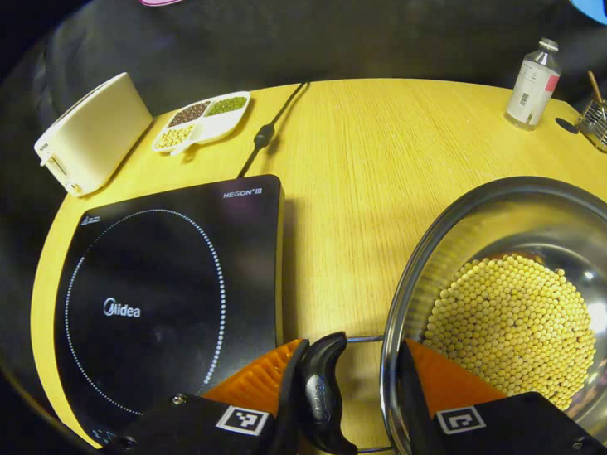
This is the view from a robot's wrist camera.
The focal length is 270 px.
Point (362, 53) and point (422, 164): which of them is farther from the lens?

point (362, 53)

Would you say point (232, 167) sits under 20 inches away from the camera? Yes or no?

Yes

How far is point (232, 167) from point (451, 212), in inches?

10.1

